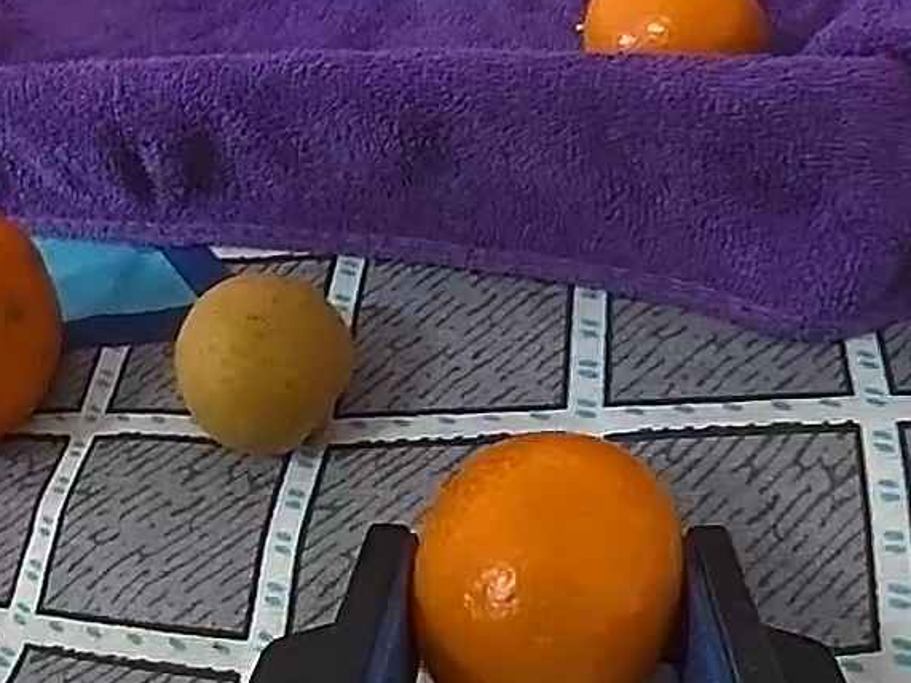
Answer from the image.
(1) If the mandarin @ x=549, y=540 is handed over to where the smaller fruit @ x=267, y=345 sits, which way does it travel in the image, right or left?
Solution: left
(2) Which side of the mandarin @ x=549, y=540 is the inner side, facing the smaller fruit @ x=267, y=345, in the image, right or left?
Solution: left
